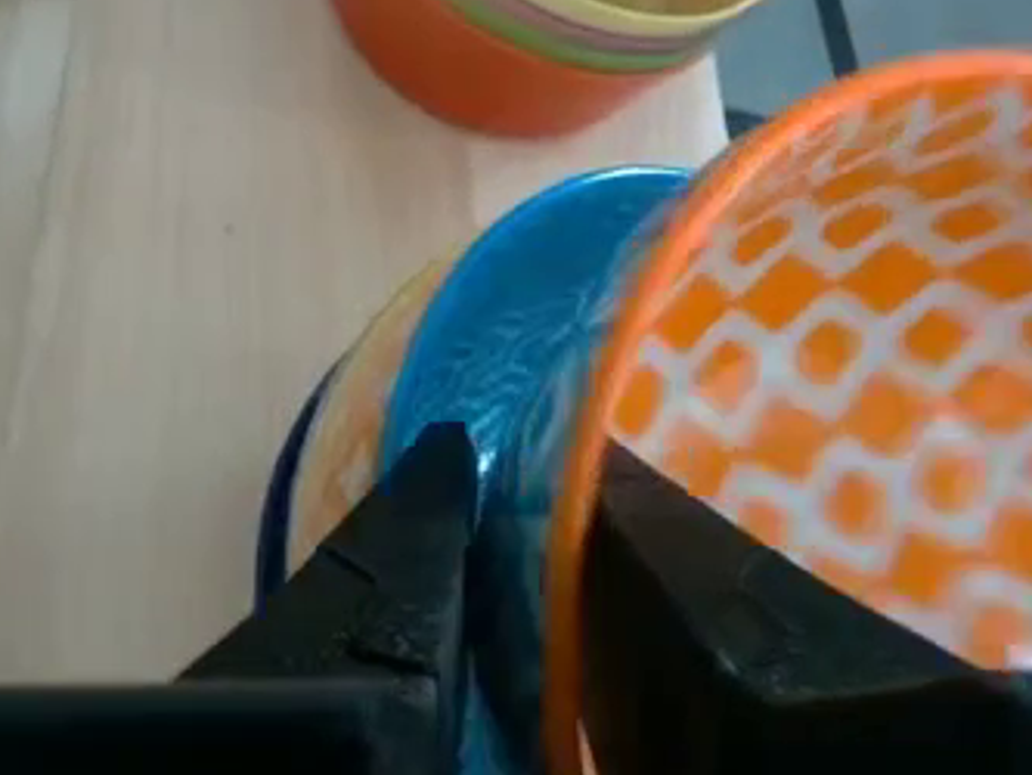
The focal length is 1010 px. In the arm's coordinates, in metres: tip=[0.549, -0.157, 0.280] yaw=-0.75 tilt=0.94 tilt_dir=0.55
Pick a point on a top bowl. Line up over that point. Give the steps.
Top bowl: pixel (999, 373)
Where the gripper would land: (534, 479)
Error right in the picture: about 0.077 m
Error up in the picture: about 0.026 m
Picture right, in the arm's axes = (cos(yaw), sin(yaw)) = (cos(-0.75), sin(-0.75)) = (0.732, -0.682)
Picture up, in the arm's axes = (-sin(yaw), cos(yaw)) = (0.682, 0.732)
Move = error right * picture right + error up * picture up = 0.077 * (0.732, -0.682) + 0.026 * (0.682, 0.732) = (0.074, -0.033) m
Goal = tip + move = (0.549, -0.157) + (0.074, -0.033) = (0.623, -0.190) m
Length of the move = sqrt(0.074^2 + (-0.033)^2) = 0.081 m
Lined up to begin with (within 0.02 m)? 0.081 >= 0.02, so no
